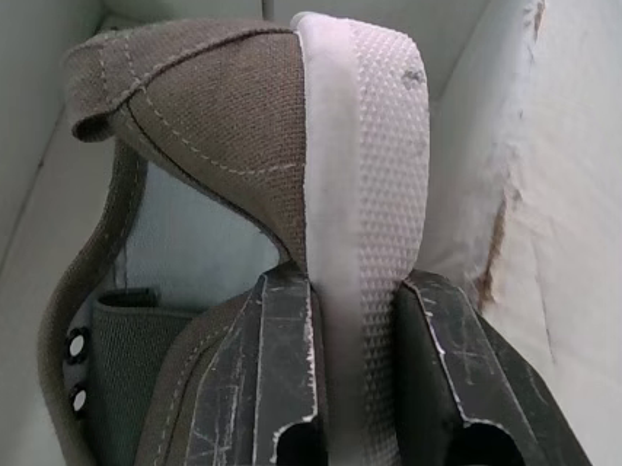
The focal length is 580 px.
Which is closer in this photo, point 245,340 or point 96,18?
point 245,340

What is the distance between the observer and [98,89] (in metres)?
0.10

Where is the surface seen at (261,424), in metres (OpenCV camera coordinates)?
(-0.005, 0.020, 0.059)

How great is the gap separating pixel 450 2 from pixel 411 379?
0.409 feet

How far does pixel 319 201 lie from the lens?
0.277 ft

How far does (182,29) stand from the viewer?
101 millimetres

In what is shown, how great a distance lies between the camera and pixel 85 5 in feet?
0.72

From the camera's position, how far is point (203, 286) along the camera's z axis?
0.416ft

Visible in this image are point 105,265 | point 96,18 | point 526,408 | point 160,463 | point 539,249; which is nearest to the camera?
point 526,408

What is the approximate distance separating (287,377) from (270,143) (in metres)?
0.04

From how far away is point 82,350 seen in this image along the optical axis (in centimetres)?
13.7

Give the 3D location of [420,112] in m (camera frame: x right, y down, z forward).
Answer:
(0.017, -0.019, 0.090)

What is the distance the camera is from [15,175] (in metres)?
0.21

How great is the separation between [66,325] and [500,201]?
4.13 inches

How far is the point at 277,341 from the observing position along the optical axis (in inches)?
2.76

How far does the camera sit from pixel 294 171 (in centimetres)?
8.7

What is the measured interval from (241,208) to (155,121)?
21mm

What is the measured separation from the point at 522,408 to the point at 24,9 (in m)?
0.19

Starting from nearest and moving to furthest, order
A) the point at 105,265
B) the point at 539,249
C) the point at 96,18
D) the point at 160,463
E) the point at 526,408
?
the point at 526,408 < the point at 160,463 < the point at 539,249 < the point at 105,265 < the point at 96,18

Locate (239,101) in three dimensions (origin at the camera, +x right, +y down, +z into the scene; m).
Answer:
(-0.011, -0.021, 0.093)

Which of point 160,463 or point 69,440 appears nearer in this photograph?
point 160,463

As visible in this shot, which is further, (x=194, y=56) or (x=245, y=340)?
(x=194, y=56)

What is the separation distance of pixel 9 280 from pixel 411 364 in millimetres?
185
